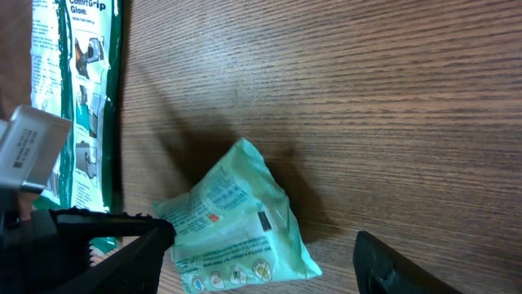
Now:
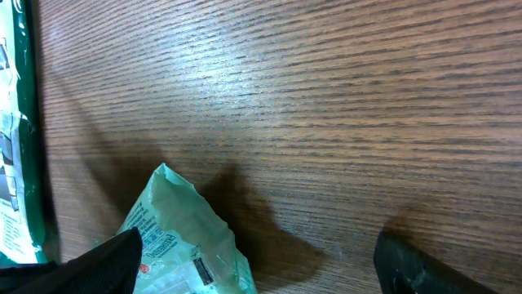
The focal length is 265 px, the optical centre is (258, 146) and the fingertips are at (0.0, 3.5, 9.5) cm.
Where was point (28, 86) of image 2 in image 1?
[115, 74]
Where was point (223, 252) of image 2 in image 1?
[281, 209]
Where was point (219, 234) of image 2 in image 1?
[278, 196]
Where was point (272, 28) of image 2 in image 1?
[325, 30]
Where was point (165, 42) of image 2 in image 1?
[237, 40]
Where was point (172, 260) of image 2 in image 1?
[238, 212]
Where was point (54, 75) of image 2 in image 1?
[136, 66]
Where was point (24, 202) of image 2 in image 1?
[101, 170]
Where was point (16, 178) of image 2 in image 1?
[97, 149]
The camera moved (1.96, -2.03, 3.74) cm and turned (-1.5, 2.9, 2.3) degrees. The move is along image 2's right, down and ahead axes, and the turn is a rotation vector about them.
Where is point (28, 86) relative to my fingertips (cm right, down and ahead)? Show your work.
Same point in image 1: (115, 74)
Lens distortion: small
Without the rotation = (115, 74) rotated by (1.5, -2.9, -2.3) degrees = (93, 71)
Shift in x = 93 - 28 = 65 px
Pixels from centre = 93 - 258 = -165 px
Depth = (focal length * move right - pixels from centre * move ahead) / shift = (265 * 1.96 - (-165) * 3.74) / 65 = (519.4 - (-617.1)) / 65 = 1136.5 / 65 = 17.5 cm
Right of the camera = (x - centre x) * depth / focal length = (28 - 258) * 17.5 / 265 = -15.2 cm
Down from the camera = (y - centre y) * depth / focal length = (86 - 146) * 17.5 / 265 = -4.0 cm
Offset = (right, down, depth) - fingertips = (-15.2, -4.0, 17.5) - (0.0, 3.5, 9.5) = (-15.2, -7.5, 8.0) cm
Between the fingers? no
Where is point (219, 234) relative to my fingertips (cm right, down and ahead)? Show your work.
Same point in image 1: (278, 196)
Lens distortion: small
Without the rotation = (278, 196) rotated by (1.5, -2.9, -2.3) degrees = (266, 188)
Shift in x = 266 - 219 = 47 px
Pixels from centre = 266 - 258 = 8 px
Depth = (focal length * move right - pixels from centre * move ahead) / shift = (265 * 1.96 - 8 * 3.74) / 47 = (519.4 - 29.92) / 47 = 489.48 / 47 = 10.4 cm
Right of the camera = (x - centre x) * depth / focal length = (219 - 258) * 10.4 / 265 = -1.5 cm
Down from the camera = (y - centre y) * depth / focal length = (234 - 146) * 10.4 / 265 = 3.5 cm
Offset = (right, down, depth) - fingertips = (-1.5, 3.5, 10.4) - (0.0, 3.5, 9.5) = (-1.5, 0.0, 0.9) cm
Between the fingers? maybe
